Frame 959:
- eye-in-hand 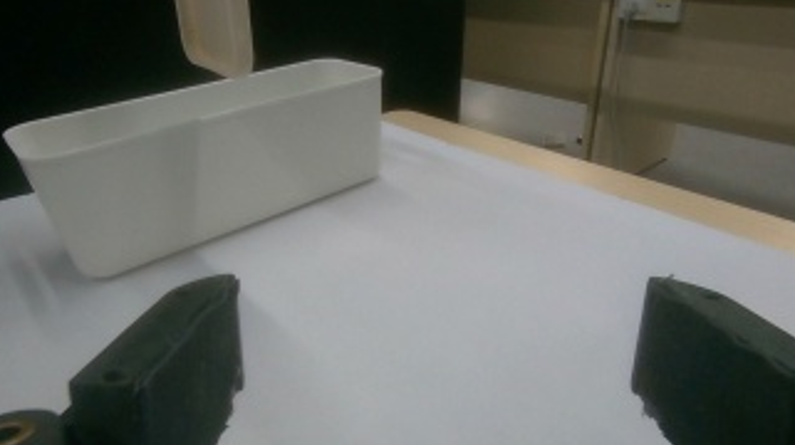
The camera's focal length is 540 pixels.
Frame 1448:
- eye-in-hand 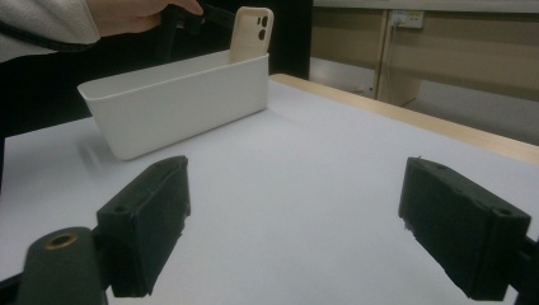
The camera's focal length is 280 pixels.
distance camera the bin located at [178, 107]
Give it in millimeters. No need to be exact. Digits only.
392
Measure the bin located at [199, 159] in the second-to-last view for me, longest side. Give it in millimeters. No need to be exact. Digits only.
262
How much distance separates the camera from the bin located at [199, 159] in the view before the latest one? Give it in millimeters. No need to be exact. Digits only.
382
